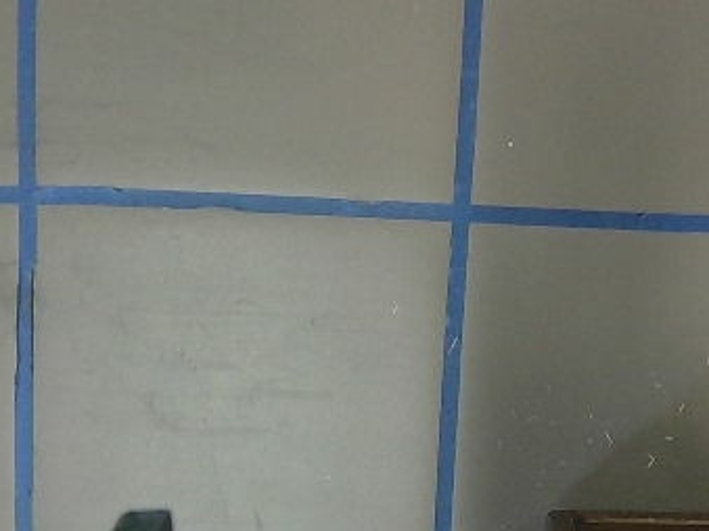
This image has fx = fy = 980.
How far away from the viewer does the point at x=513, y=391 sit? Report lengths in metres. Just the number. 0.537
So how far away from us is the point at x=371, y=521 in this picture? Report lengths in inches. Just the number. 21.6
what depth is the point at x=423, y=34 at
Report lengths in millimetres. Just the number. 525
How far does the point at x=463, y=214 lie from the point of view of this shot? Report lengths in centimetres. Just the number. 53.1
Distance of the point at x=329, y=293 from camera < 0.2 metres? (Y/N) N
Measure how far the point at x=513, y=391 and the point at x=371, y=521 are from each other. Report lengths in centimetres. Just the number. 10.9
